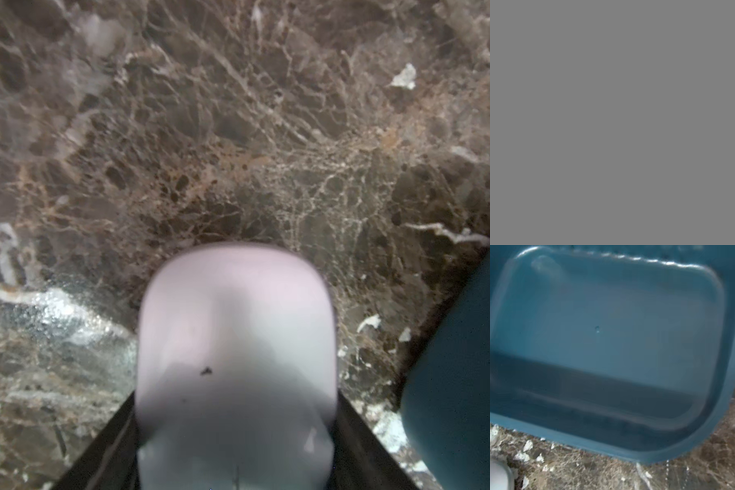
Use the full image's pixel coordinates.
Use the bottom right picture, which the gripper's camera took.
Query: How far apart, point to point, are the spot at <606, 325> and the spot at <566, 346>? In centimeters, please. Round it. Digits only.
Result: 4
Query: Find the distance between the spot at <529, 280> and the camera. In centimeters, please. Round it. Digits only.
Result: 28
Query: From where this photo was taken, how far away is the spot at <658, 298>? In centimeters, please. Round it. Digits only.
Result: 22
